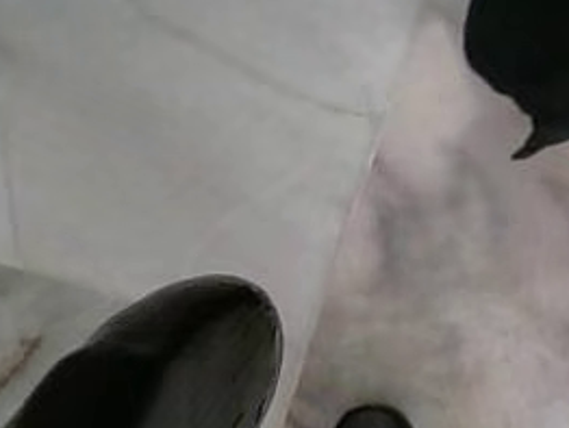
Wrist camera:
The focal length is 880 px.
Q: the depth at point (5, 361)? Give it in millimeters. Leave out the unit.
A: 694
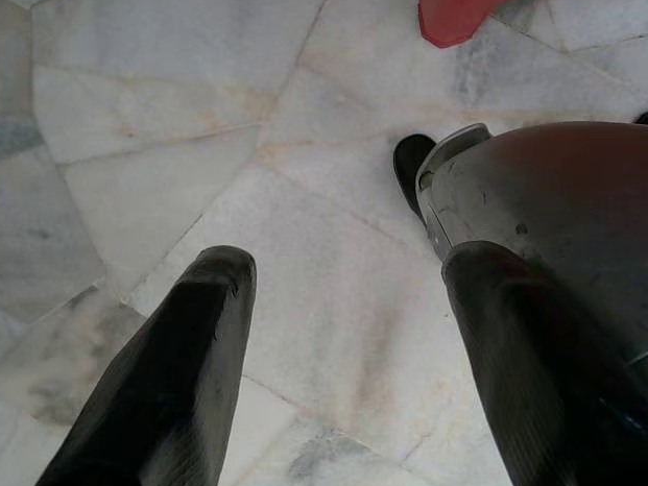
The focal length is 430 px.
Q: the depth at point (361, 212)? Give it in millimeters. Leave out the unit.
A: 613
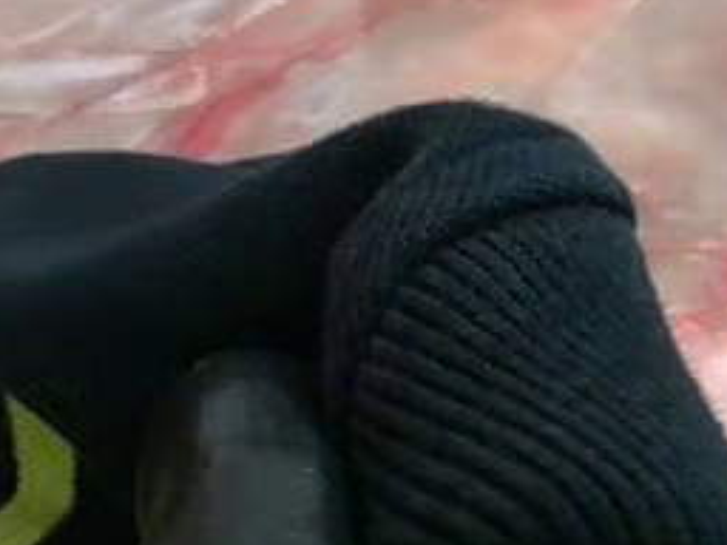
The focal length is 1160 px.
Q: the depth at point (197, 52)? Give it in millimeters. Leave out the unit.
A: 437
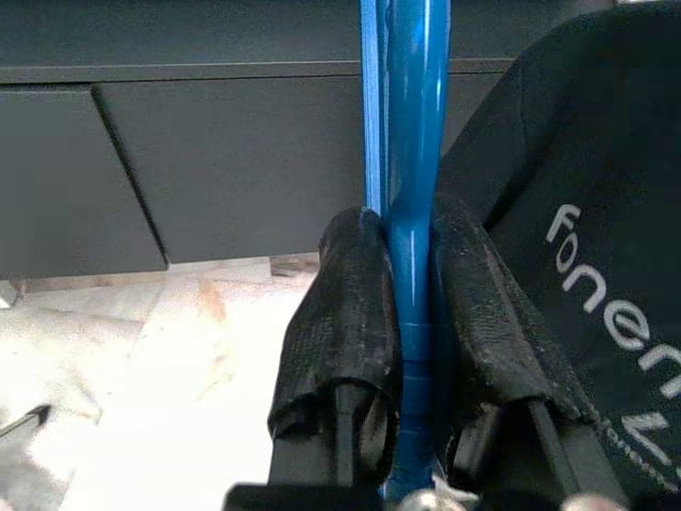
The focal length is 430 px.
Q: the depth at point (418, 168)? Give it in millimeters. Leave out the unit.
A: 67
